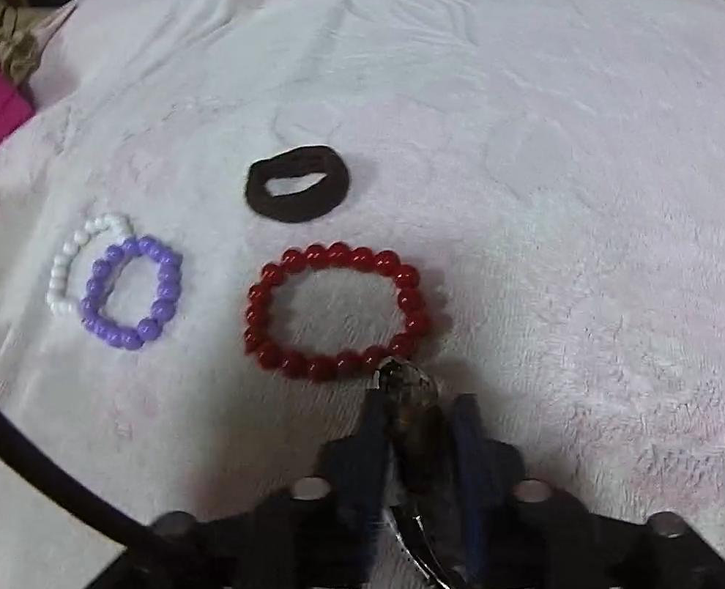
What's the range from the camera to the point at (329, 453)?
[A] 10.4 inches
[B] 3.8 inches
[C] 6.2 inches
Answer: B
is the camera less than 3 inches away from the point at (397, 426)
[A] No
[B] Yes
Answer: A
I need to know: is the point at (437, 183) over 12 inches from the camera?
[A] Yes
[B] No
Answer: B
